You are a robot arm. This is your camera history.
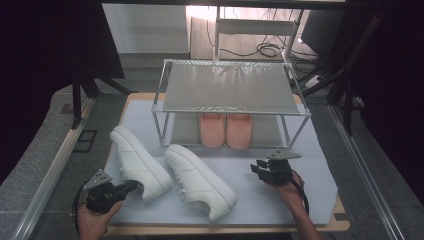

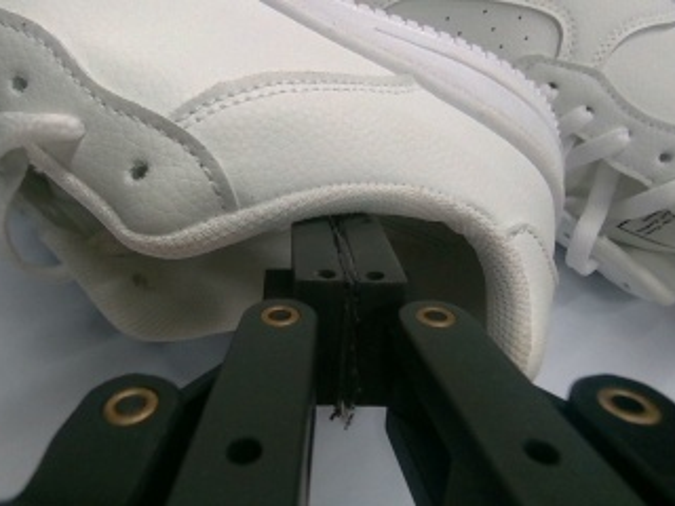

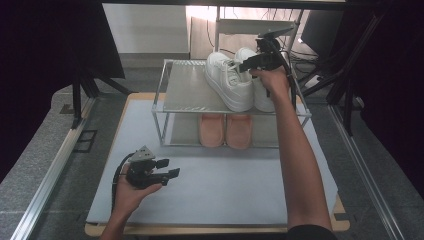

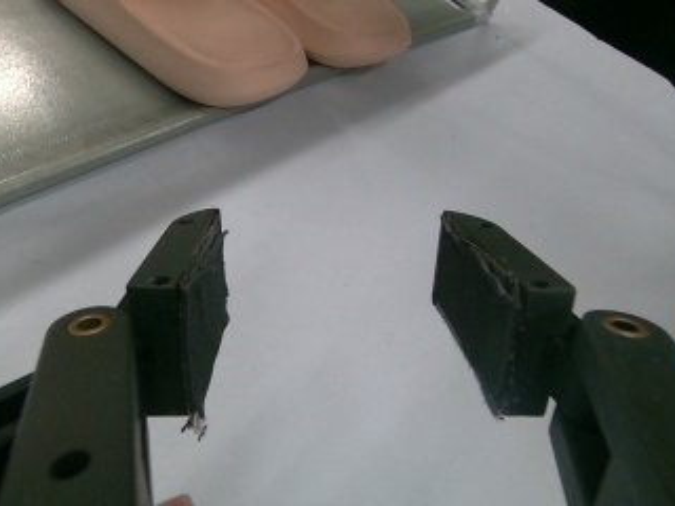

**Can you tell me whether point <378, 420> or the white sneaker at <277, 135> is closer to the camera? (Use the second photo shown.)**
the white sneaker at <277, 135>

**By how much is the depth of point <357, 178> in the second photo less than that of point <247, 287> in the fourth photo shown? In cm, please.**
11.4 centimetres

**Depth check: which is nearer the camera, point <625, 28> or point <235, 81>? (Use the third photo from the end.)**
point <235, 81>

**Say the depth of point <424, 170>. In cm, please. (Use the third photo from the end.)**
approximately 9.6 centimetres

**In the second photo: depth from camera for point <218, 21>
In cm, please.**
approximately 9.6 centimetres

